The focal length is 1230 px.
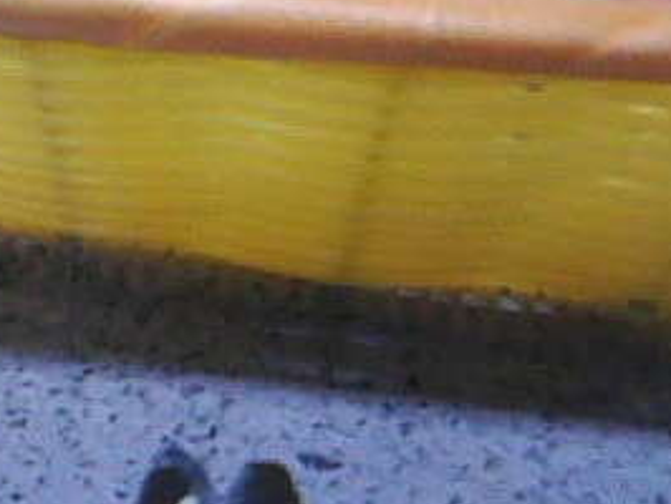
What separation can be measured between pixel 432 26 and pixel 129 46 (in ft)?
0.108

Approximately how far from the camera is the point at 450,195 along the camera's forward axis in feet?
0.542

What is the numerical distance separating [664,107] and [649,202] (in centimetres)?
2.4

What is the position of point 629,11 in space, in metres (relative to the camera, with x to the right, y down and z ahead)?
(0.031, -0.026, 0.134)

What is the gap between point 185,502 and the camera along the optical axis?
0.338 ft

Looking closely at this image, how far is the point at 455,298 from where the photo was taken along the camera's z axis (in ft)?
0.684

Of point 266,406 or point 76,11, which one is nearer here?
point 76,11

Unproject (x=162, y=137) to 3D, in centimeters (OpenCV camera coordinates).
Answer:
(-2.2, -1.5, 15.6)

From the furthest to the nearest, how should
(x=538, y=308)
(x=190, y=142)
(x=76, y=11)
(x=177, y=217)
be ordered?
(x=538, y=308)
(x=177, y=217)
(x=190, y=142)
(x=76, y=11)

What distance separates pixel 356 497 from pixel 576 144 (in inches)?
2.28

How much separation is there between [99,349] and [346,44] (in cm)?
7.7

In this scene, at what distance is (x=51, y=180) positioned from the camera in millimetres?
170

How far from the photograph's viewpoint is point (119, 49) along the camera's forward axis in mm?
137

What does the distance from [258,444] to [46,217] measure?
4.7 cm

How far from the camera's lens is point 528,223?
0.562 feet

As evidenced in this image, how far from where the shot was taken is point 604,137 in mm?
149

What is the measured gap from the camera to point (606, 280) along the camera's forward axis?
7.37 inches

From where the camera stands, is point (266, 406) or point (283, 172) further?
point (266, 406)

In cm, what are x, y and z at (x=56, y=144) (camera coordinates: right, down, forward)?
(-3.7, -1.4, 16.0)

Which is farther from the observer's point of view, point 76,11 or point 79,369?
point 79,369

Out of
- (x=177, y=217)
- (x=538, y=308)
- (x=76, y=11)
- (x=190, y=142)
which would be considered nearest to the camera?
(x=76, y=11)

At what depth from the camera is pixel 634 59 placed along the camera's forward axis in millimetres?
134
